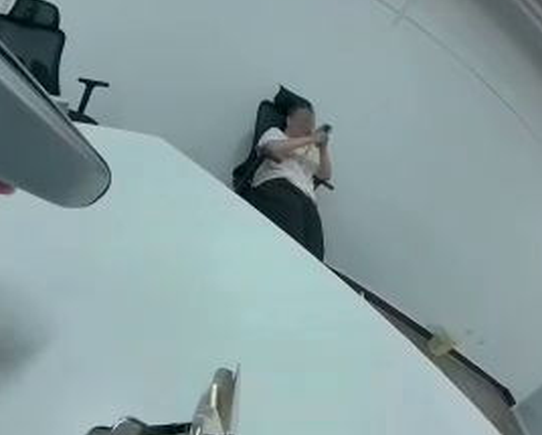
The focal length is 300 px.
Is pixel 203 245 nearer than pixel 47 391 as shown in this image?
No

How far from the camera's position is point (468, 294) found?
2889 mm

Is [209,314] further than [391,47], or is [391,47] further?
[391,47]

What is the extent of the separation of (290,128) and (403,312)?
212.0 cm

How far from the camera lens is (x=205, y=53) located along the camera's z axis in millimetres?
2334

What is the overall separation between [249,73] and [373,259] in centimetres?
191.8

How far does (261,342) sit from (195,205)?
0.832ft

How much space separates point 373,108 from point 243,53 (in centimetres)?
107.9

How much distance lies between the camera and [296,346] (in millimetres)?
299

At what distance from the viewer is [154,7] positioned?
2203mm

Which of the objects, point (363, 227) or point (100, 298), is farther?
point (363, 227)

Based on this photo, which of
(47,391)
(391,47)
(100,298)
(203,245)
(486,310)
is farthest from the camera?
(486,310)

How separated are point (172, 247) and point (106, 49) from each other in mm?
2775

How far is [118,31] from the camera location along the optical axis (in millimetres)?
2251

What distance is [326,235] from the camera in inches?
109.63

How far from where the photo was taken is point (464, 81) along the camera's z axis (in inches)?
92.47

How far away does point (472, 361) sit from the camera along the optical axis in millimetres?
3139

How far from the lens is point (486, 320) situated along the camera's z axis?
296.3 cm

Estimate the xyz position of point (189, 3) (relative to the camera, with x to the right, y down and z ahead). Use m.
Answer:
(-0.565, -1.726, 2.203)

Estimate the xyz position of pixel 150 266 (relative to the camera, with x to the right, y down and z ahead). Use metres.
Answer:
(-0.120, 0.047, 0.287)

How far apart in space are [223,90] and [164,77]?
0.499 meters

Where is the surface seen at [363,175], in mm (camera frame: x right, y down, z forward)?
(767, -362, 2608)

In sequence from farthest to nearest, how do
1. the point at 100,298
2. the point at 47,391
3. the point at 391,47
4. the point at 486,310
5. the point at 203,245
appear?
1. the point at 486,310
2. the point at 391,47
3. the point at 203,245
4. the point at 100,298
5. the point at 47,391
